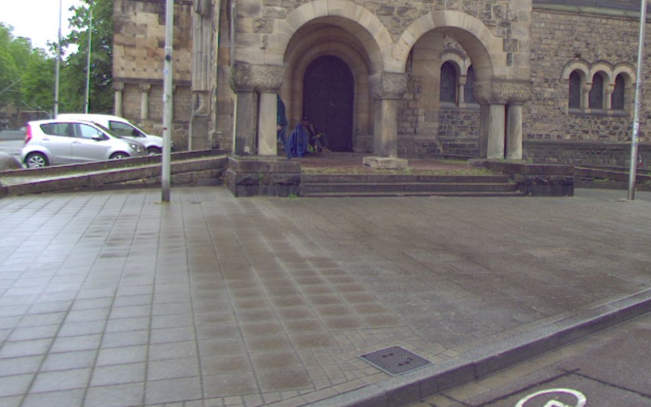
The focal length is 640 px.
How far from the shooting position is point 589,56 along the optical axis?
75.5 ft

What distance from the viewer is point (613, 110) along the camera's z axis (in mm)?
23606

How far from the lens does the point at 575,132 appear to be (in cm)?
2321

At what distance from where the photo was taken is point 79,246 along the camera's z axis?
24.3 ft

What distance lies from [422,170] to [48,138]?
1203cm

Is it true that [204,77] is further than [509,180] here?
Yes

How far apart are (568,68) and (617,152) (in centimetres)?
370

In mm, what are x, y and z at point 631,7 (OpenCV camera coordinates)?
(11960, -7323, 23565)

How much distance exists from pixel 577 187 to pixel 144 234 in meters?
10.9

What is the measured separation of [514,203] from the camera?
38.4 feet

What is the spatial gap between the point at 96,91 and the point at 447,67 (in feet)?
87.5

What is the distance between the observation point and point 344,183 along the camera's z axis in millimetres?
12385

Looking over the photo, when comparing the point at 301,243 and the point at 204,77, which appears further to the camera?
the point at 204,77

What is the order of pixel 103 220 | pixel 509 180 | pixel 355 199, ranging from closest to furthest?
pixel 103 220, pixel 355 199, pixel 509 180

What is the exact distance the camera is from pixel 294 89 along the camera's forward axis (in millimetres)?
19238

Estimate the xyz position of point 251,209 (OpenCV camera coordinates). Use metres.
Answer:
(-1.14, 0.08, 10.16)

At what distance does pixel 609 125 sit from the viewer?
23500 millimetres

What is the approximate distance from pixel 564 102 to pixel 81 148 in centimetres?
1671

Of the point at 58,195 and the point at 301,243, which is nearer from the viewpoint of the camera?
the point at 301,243

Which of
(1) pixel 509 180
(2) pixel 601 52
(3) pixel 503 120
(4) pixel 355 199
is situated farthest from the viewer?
(2) pixel 601 52

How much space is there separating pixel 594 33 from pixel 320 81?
1103cm

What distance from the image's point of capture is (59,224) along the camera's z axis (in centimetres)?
864

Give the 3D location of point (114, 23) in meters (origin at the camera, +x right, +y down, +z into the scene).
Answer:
(-8.91, -7.36, 27.11)
